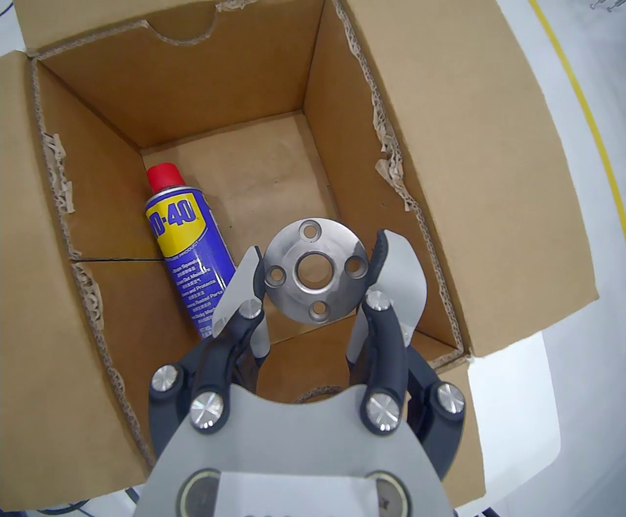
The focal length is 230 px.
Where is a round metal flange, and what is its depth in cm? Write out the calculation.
Position in the image: (316, 236)
Endpoints: (312, 218), (320, 324)
Size in the image = √((320 - 312)² + (324 - 218)²) = 106 px
Physical size ≈ 5.5 cm
Depth = focal length × physical size / size in the image = 230 × 5.5 / 106 = 11.9 cm
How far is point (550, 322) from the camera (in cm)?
16.7
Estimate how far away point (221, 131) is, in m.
0.293
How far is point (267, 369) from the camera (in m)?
0.237
